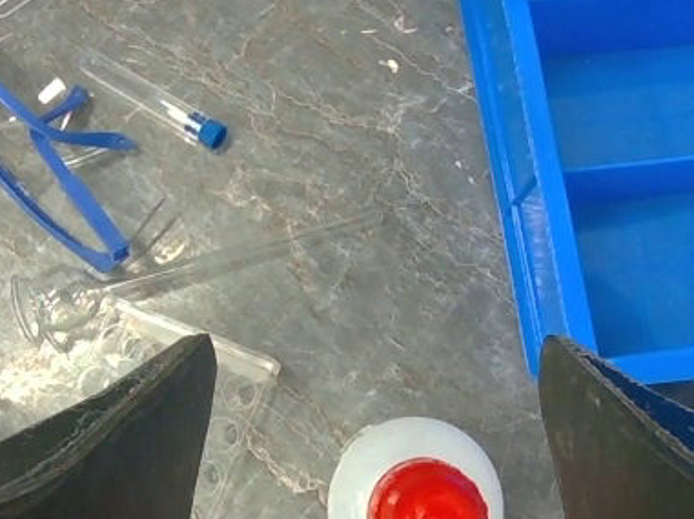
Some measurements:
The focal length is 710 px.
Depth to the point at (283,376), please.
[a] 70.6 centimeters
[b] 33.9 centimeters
b

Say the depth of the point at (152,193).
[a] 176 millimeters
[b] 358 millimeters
b

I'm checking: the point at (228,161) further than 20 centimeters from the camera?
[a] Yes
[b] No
a

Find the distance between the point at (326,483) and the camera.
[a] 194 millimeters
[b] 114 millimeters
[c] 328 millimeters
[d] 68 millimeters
c

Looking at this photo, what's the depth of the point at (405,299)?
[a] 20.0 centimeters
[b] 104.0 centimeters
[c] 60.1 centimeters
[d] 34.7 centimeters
d

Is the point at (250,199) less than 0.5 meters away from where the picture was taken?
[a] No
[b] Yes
b

